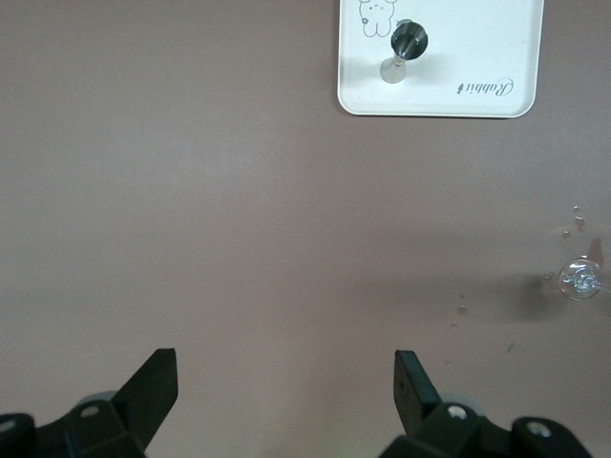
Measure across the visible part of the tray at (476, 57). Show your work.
True span ~ 31.2 cm
Opposite edges: (338, 59), (538, 59)
Apparent span = 538 - 338 = 200 px
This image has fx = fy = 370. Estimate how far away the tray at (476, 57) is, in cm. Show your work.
Distance = focal length * true span / apparent span = 370 * 31.2 / 200 = 57.7 cm
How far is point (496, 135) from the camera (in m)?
0.589
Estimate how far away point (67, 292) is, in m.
0.638
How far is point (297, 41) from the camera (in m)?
0.580
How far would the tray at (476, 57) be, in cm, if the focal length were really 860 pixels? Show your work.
Distance = focal length * true span / apparent span = 860 * 31.2 / 200 = 134.2 cm
